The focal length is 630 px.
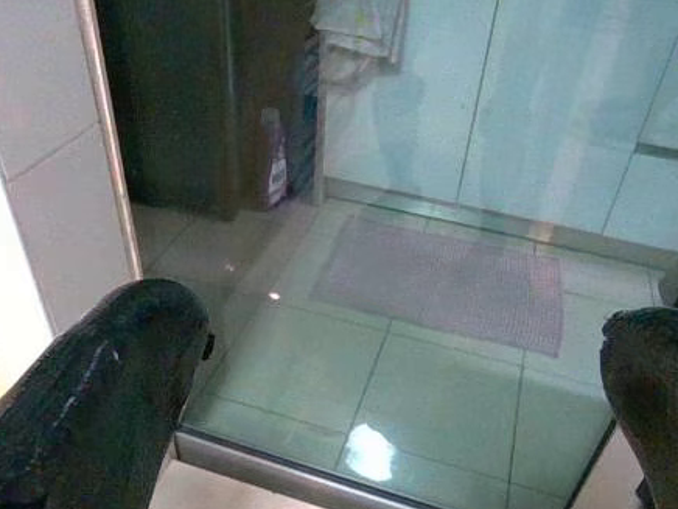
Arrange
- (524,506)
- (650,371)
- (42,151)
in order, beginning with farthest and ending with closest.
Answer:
(524,506) > (42,151) > (650,371)

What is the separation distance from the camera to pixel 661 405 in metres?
0.08

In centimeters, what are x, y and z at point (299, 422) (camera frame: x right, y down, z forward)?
(-5.5, 23.7, 88.6)

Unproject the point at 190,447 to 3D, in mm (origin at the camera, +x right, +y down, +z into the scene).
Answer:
(-221, 289, 943)

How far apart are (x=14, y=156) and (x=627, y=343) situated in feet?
1.72

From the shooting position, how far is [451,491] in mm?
854

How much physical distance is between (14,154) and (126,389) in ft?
1.65

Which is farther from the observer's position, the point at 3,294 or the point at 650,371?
the point at 3,294

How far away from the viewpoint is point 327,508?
91.8cm

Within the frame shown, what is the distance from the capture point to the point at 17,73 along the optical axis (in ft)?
1.61

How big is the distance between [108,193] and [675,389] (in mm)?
619

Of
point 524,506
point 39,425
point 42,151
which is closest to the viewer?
point 39,425

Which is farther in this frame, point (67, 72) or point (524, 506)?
point (524, 506)

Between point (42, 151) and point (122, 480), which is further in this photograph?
point (42, 151)

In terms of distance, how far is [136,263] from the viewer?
2.439 ft

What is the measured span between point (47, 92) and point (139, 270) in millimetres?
286

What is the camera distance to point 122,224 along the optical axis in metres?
0.68

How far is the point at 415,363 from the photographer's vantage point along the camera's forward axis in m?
0.84

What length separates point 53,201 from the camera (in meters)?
0.56

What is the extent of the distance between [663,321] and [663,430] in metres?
0.01

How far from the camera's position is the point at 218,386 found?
35.38 inches

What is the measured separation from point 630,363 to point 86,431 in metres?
0.07

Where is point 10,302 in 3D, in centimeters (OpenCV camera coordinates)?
(-29.9, 4.4, 57.9)
